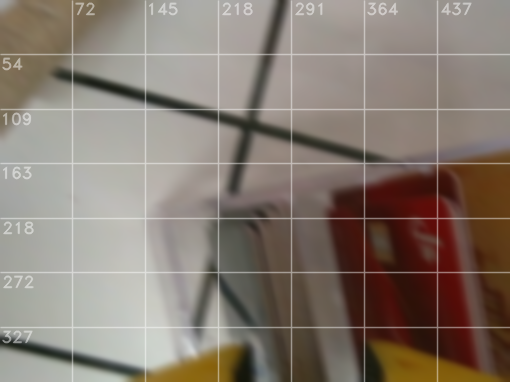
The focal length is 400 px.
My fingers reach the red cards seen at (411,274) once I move 2.5cm right, 1.6cm up and 1.3cm forward.
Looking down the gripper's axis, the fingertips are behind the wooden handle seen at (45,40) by 5.5cm.
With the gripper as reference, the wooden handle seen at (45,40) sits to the left.
